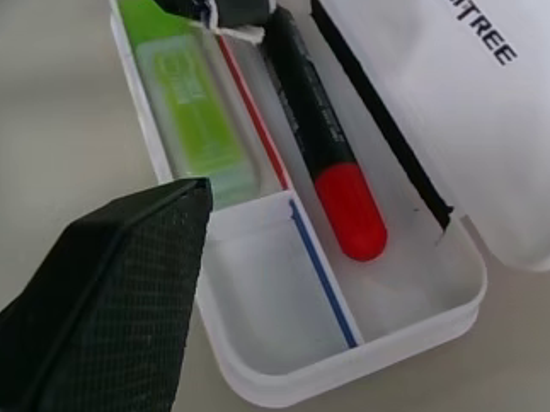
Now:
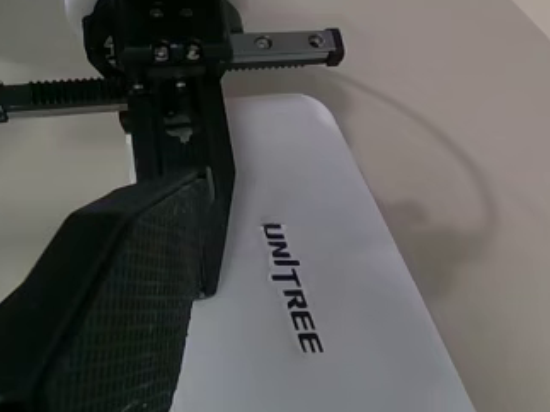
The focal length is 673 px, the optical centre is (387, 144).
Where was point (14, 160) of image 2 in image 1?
[6, 25]
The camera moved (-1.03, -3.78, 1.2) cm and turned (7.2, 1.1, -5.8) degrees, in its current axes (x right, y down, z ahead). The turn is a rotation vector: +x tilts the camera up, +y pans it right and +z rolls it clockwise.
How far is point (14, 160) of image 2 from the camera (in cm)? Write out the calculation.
Match in image 1: (6, 25)
Lens distortion: small
Without the rotation = (6, 25) rotated by (-7.2, -1.1, 5.8) degrees = (5, 72)
Disparity in y = 72 - 160 = -88 px
Pixels from centre = 72 - 144 = -72 px
Depth = (focal length · move down - pixels from centre · move ahead) / disparity = (673 · (-3.78) - (-72) · 1.2) / (-88) = (-2543.94 - (-86.4)) / (-88) = -2457.54 / (-88) = 27.9 cm
